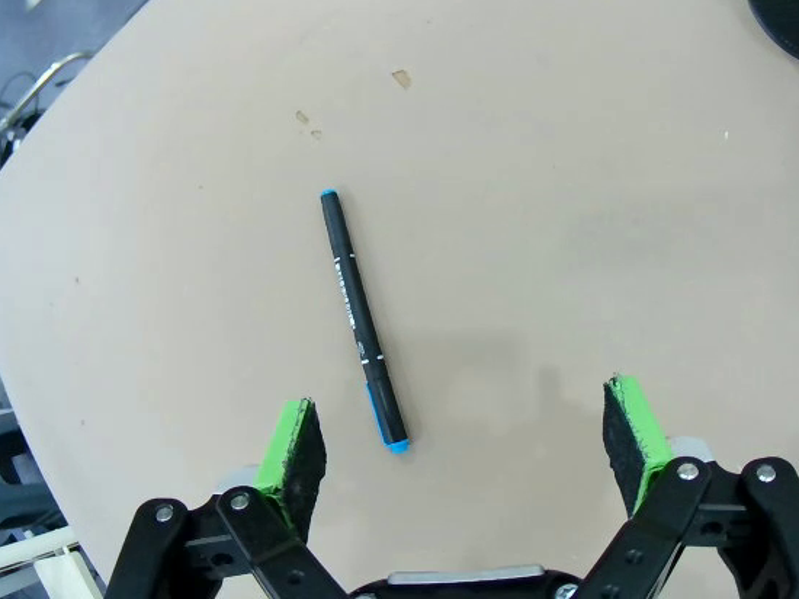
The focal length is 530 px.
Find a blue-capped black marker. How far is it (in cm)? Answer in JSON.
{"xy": [385, 406], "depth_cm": 23.7}
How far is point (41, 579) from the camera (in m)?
0.70
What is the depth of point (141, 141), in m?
0.29
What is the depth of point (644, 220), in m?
0.24
